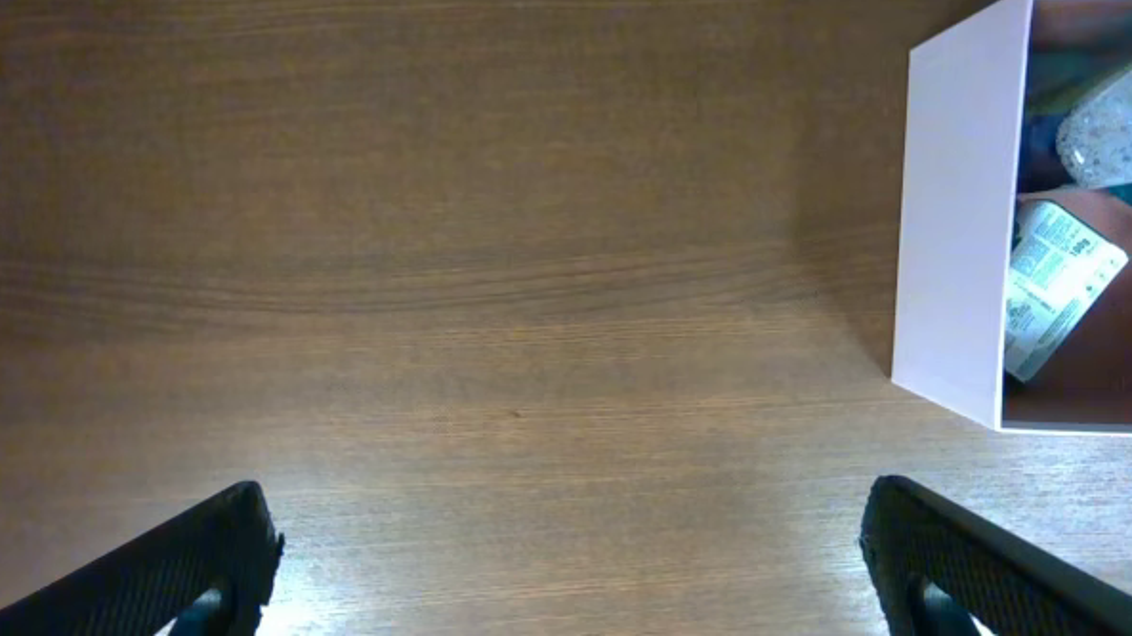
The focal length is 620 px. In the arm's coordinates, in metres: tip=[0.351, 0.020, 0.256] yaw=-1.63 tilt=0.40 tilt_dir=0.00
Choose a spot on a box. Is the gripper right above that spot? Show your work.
Box: pixel (1119, 358)
Going straight down, the gripper lands at: (586, 323)
Gap right in the picture ~ 0.309 m
Gap up in the picture ~ -0.015 m
Picture right, in the arm's axes = (cos(yaw), sin(yaw)) = (cos(-1.63), sin(-1.63)) = (-0.059, -0.998)
Picture up, in the arm's axes = (-sin(yaw), cos(yaw)) = (0.998, -0.059)
Move = gap right * picture right + gap up * picture up = 0.309 * (-0.059, -0.998) + (-0.015) * (0.998, -0.059) = (-0.033, -0.307) m
Goal = tip + move = (0.351, 0.020) + (-0.033, -0.307) = (0.318, -0.287) m
Length of the move = sqrt((-0.033)**2 + (-0.307)**2) = 0.309 m
Lined up (within 0.02 m)? 0.309 >= 0.02, so no
